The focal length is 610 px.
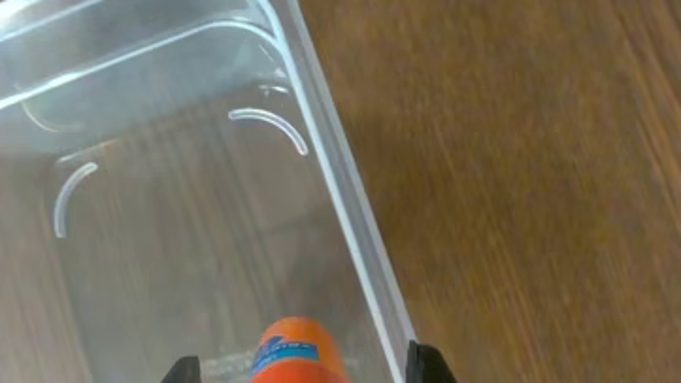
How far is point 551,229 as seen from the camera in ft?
0.710

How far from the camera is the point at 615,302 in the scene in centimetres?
21.5

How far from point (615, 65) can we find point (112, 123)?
0.179m

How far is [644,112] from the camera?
0.707ft

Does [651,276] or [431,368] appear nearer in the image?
[431,368]

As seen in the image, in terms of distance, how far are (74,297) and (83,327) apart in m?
0.012

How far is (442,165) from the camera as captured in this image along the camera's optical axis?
8.58 inches

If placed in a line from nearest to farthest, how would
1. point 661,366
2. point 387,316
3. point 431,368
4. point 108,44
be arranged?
point 431,368 → point 387,316 → point 108,44 → point 661,366

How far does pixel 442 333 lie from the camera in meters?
0.218

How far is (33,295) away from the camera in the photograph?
0.225m

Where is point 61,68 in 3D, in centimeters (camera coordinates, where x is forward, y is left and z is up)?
(14.8, 7.1, 3.1)

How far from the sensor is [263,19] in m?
0.123

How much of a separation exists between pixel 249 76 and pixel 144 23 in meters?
0.081

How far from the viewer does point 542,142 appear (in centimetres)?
21.7

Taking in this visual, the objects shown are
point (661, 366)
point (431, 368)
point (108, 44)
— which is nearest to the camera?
point (431, 368)

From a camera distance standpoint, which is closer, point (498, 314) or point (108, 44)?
point (108, 44)

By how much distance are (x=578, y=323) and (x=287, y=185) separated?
0.354ft

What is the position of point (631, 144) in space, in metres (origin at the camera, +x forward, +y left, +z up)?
(0.215, -0.096, 0.016)

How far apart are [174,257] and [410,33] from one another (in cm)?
11.8

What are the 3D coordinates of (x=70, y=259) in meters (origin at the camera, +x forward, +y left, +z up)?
(0.224, 0.103, -0.026)

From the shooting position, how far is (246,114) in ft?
0.724

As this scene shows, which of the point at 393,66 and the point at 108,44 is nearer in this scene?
the point at 108,44

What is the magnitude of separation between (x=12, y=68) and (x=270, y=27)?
0.223 ft
